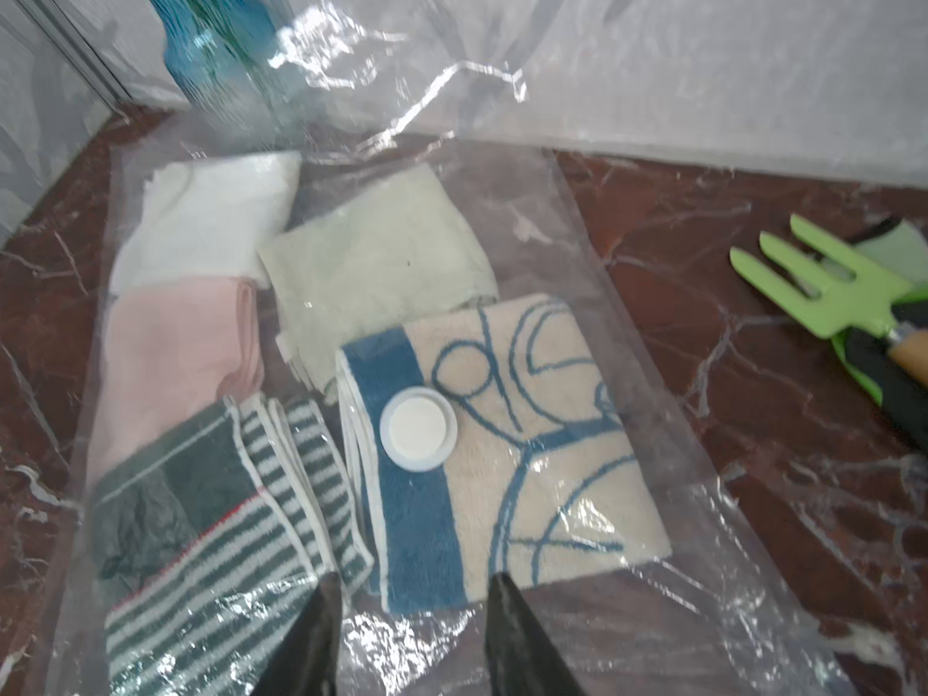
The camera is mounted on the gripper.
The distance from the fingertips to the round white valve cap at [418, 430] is 0.194 m.
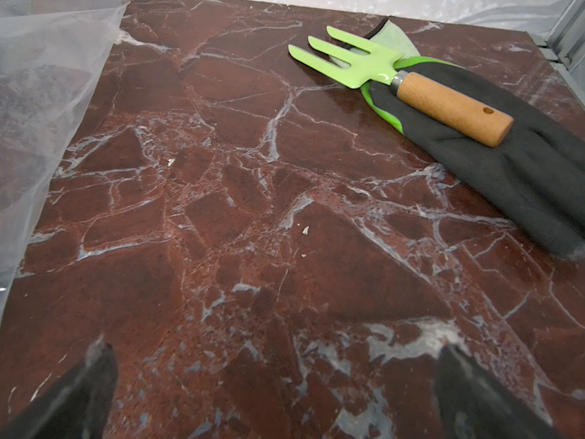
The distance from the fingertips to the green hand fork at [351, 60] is 0.256 m.
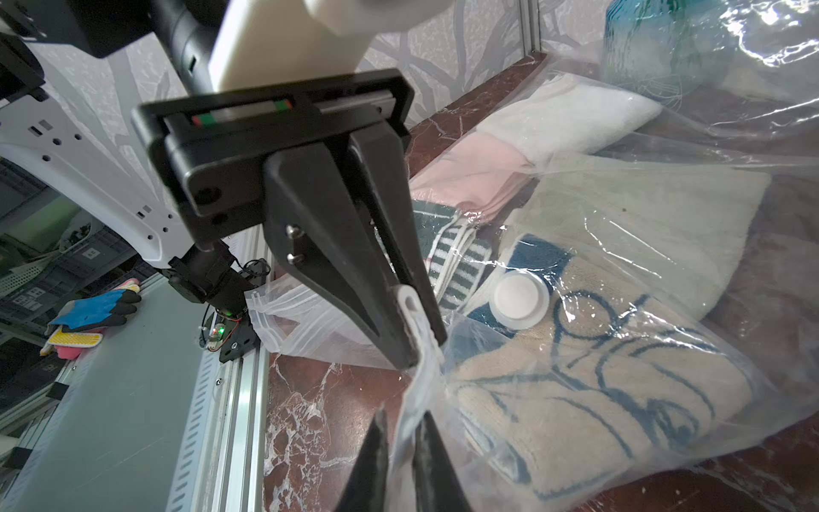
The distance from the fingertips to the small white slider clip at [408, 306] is 0.036 m.
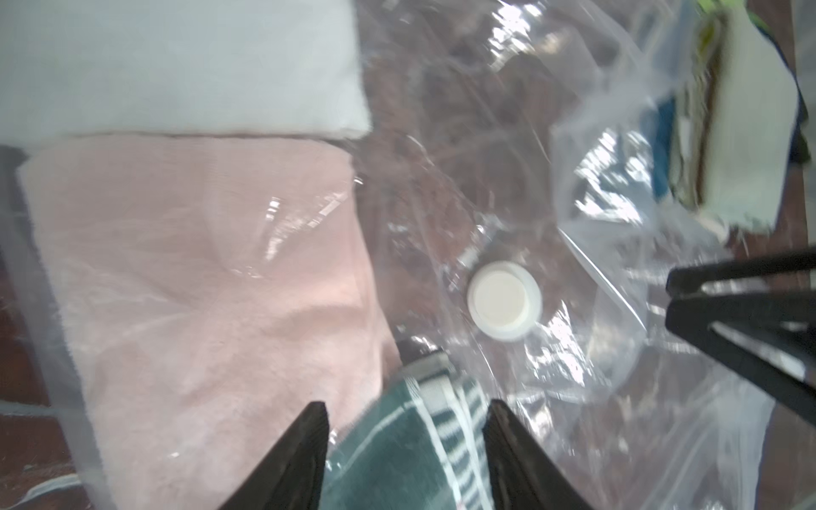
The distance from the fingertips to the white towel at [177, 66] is 0.221 m.
